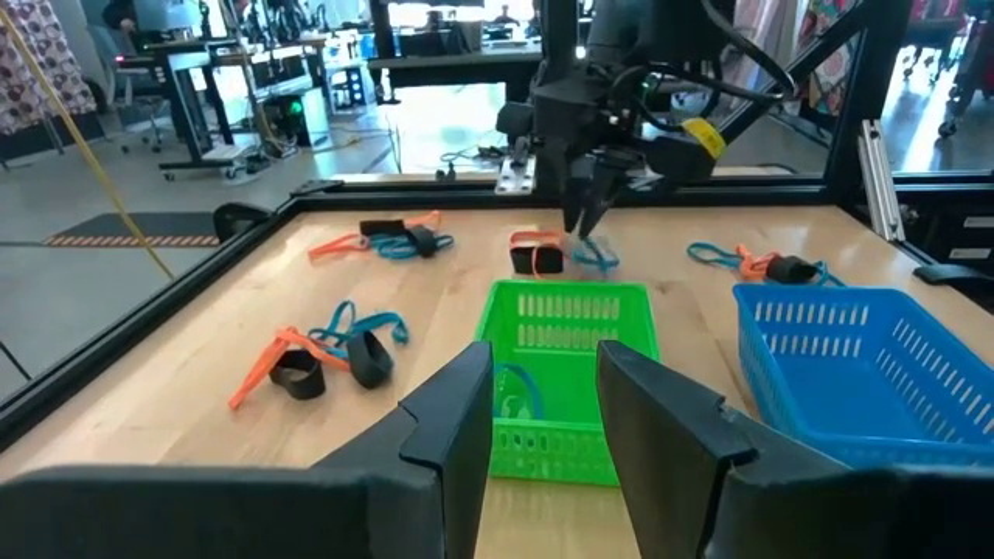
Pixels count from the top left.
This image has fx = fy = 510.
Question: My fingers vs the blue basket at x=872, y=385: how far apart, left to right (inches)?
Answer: 10 in right

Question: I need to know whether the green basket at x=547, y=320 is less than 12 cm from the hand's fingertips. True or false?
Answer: false

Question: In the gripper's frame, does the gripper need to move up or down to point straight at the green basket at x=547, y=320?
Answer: down

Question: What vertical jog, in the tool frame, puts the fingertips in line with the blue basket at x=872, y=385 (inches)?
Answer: 5 in down

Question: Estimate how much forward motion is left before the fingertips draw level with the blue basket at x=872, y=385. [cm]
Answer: 20 cm

